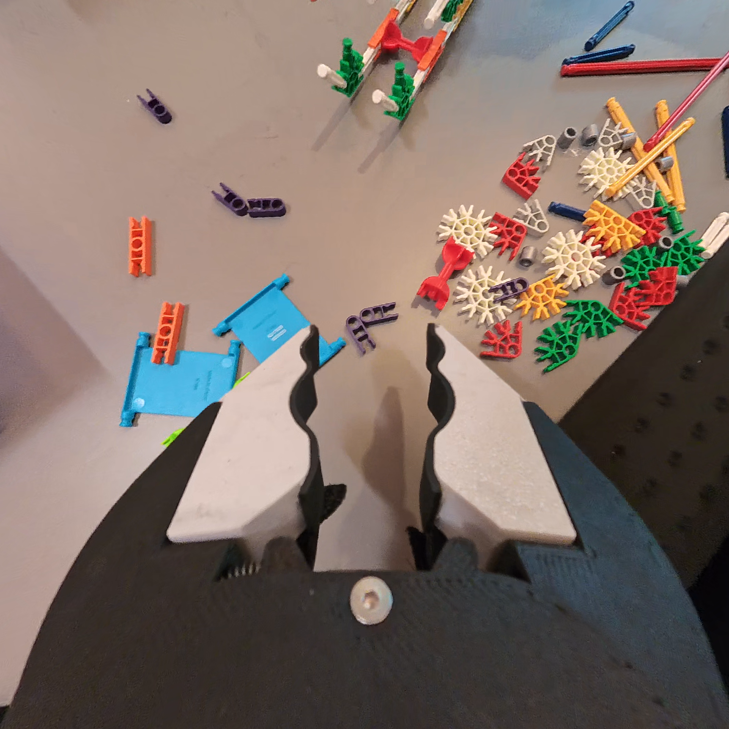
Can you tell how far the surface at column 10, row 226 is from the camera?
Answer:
8.7 inches
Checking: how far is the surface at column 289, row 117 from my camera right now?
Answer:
9.3 inches
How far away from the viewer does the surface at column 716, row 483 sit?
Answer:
7.0 inches
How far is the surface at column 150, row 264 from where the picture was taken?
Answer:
8.5 inches
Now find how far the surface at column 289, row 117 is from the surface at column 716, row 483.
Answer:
13.4 inches
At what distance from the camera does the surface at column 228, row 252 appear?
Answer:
8.6 inches
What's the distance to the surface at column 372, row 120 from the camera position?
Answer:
9.3 inches
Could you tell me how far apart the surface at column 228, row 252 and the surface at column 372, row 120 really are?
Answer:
5.3 inches
